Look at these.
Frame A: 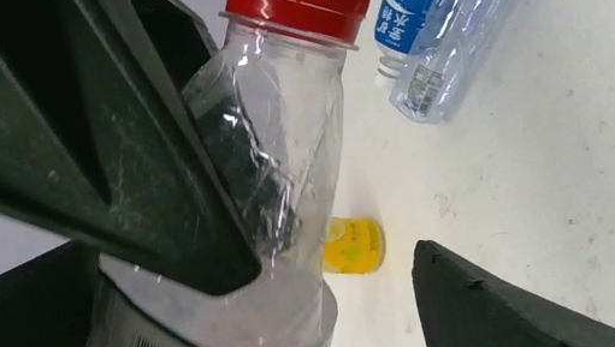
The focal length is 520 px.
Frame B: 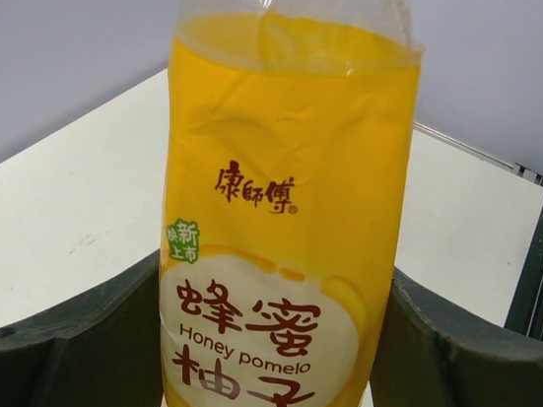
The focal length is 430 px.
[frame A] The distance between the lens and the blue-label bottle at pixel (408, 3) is 49.8 centimetres.
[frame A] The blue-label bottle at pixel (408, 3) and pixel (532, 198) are 21.2 centimetres apart.
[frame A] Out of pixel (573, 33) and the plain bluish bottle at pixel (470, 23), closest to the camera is pixel (573, 33).
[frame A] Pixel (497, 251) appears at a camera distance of 44.7 centimetres.
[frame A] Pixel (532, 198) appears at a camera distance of 41.9 centimetres.
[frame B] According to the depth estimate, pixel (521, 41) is 64.4 centimetres from the camera.
